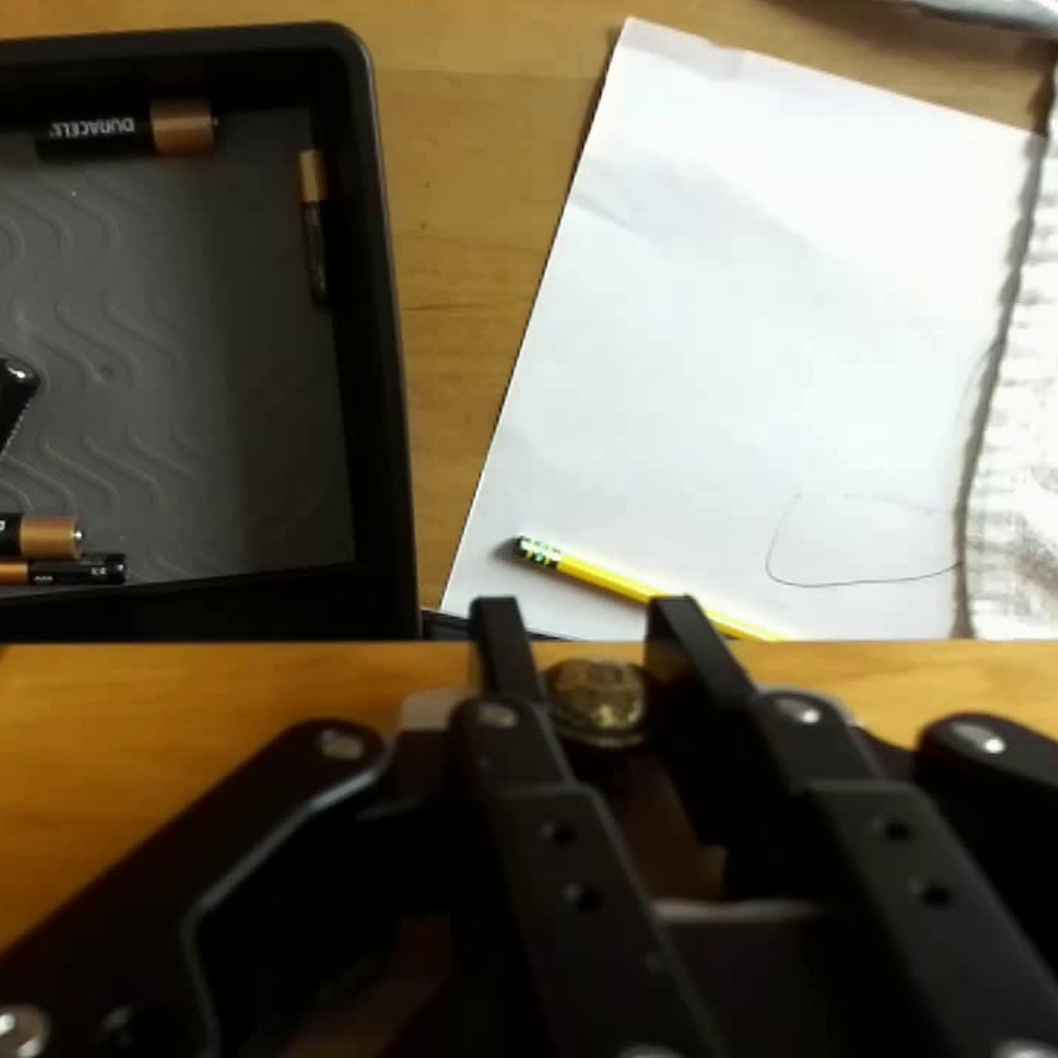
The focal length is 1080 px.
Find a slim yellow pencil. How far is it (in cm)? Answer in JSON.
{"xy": [531, 548], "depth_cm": 35.6}
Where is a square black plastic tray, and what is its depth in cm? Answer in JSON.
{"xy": [269, 545], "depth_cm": 33.9}
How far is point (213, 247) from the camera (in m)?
0.304
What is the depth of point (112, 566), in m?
0.329
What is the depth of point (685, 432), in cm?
34.3
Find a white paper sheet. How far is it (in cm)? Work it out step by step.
Position in the image: (733, 435)
Endpoints: (534, 312), (969, 438)
Apparent span = √((969 - 534)² + (438 - 312)²) = 453 px
Physical span ≈ 14.6 cm
Depth = focal length × physical span / apparent span = 1080 × 14.6 / 453 = 34.8 cm
